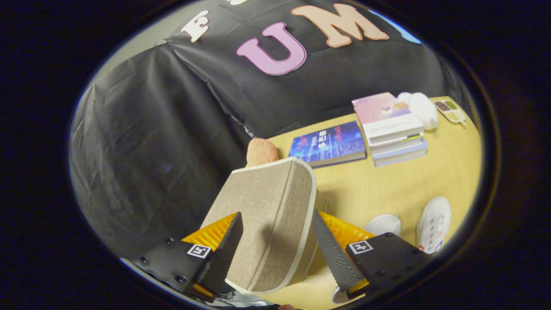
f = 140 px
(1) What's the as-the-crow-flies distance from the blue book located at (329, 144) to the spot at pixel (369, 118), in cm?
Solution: The distance is about 15.9 cm.
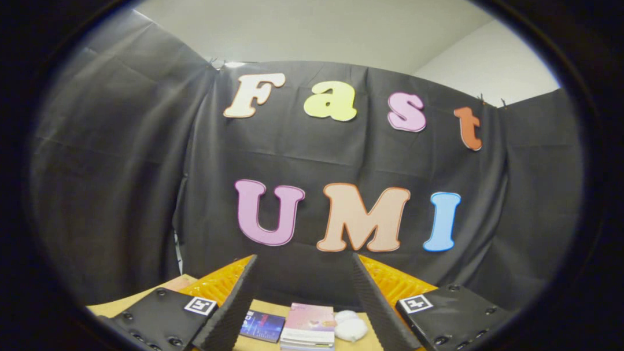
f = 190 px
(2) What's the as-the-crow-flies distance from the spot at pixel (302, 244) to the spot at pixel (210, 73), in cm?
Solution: The distance is about 122.8 cm.
